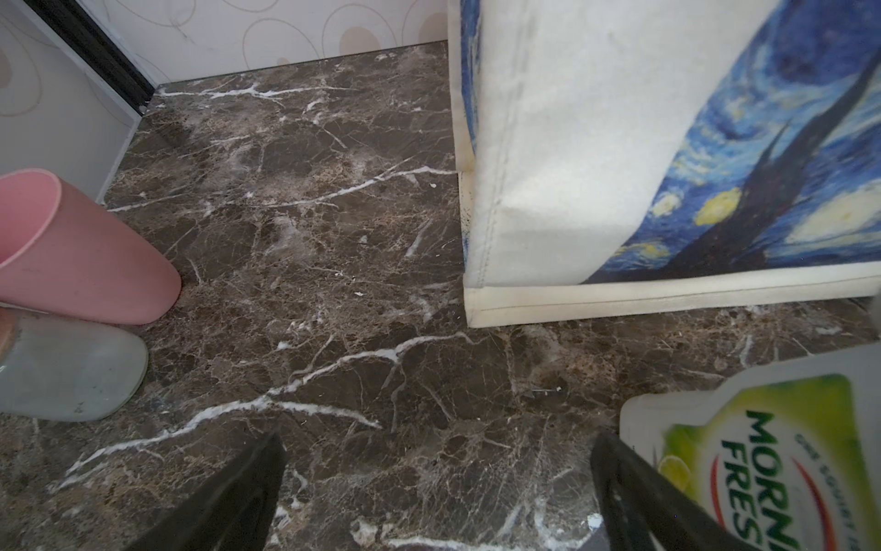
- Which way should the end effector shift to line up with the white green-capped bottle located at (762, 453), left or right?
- Right
